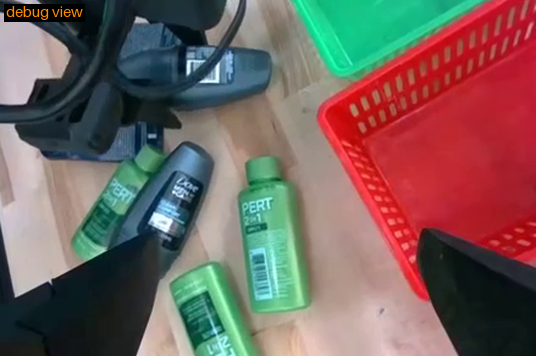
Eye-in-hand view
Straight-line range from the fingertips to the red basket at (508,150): 18.2 cm.
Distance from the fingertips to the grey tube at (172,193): 17.2 cm.
